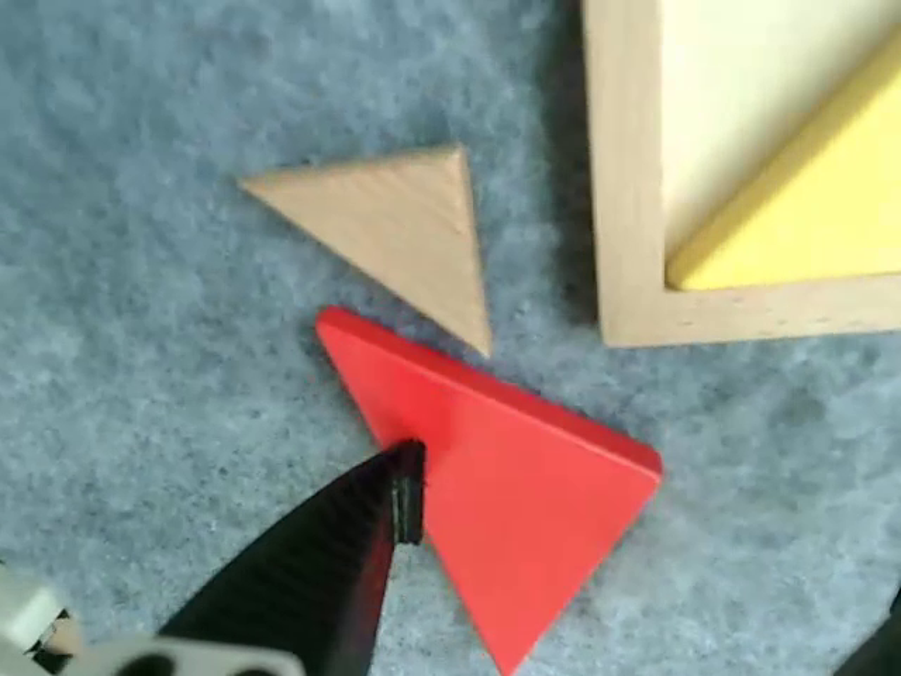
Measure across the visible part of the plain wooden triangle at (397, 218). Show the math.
True size ≈ 2.4 cm
Edges: (362, 270), (449, 144)
Apparent size = √((449 - 362)² + (270 - 144)²) = 153 px
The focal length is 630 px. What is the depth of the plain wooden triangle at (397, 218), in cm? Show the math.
Depth = focal length · true size / apparent size = 630 · 2.4 / 153 = 9.9 cm
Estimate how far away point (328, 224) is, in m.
0.098
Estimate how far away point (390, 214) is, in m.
0.096
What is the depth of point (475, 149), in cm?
9.9
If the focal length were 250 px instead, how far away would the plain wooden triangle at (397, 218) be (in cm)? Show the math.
Depth = focal length · true size / apparent size = 250 · 2.4 / 153 = 3.9 cm
